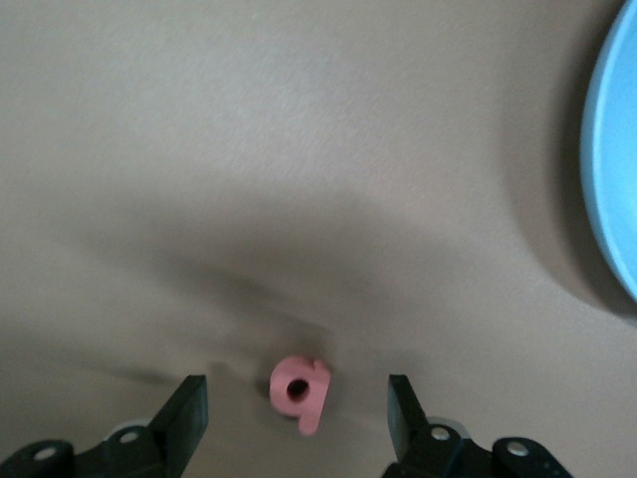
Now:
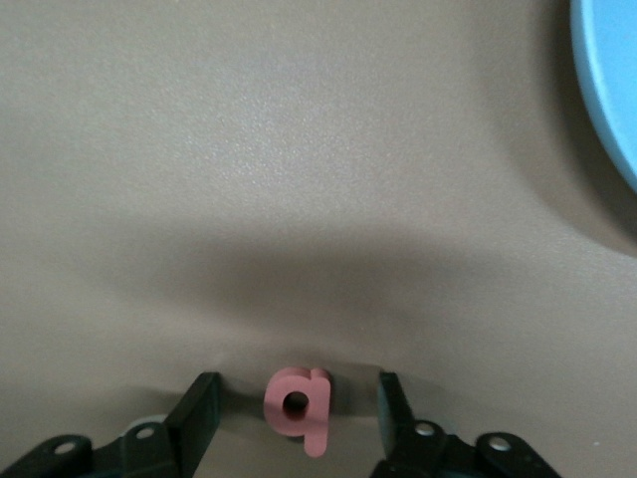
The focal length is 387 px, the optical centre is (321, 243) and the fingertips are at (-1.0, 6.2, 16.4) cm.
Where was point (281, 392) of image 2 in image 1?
[286, 378]
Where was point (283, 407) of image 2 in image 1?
[286, 391]
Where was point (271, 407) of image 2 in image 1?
[276, 389]
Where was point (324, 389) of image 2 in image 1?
[325, 379]
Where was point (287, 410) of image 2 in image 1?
[289, 393]
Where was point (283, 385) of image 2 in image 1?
[288, 373]
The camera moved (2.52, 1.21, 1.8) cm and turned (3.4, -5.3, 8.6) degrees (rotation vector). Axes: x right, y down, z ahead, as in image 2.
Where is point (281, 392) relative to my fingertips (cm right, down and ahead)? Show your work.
Match in image 1: (286, 378)
Lens distortion: small
Corrected for the turn = (286, 378) rotated by (-3.4, 5.3, -8.6) degrees = (344, 405)
Parallax in x = 344 - 281 = 63 px
Pixels from centre = 344 - 321 = 23 px
Depth = (focal length * move right - pixels from centre * move ahead) / parallax = (387 * 2.52 - 23 * 1.8) / 63 = (975.24 - 41.4) / 63 = 933.84 / 63 = 14.8 cm
Right of the camera = (x - centre x) * depth / focal length = (281 - 321) * 14.8 / 387 = -1.5 cm
Down from the camera = (y - centre y) * depth / focal length = (392 - 243) * 14.8 / 387 = 5.7 cm
Offset = (right, down, depth) - fingertips = (-1.5, 5.7, 14.8) - (-1.0, 6.2, 16.4) = (-0.5, -0.5, -1.6) cm
Between the fingers? yes
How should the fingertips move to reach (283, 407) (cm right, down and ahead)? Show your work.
Match in image 1: (286, 391)
Lens distortion: small
Corrected for the turn = (286, 391) rotated by (-3.4, 5.3, -8.6) degrees = (346, 419)
Parallax in x = 346 - 283 = 63 px
Pixels from centre = 346 - 321 = 25 px
Depth = (focal length * move right - pixels from centre * move ahead) / parallax = (387 * 2.52 - 25 * 1.8) / 63 = (975.24 - 45) / 63 = 930.24 / 63 = 14.8 cm
Right of the camera = (x - centre x) * depth / focal length = (283 - 321) * 14.8 / 387 = -1.5 cm
Down from the camera = (y - centre y) * depth / focal length = (407 - 243) * 14.8 / 387 = 6.3 cm
Offset = (right, down, depth) - fingertips = (-1.5, 6.3, 14.8) - (-1.0, 6.2, 16.4) = (-0.5, 0.1, -1.6) cm
Between the fingers? yes
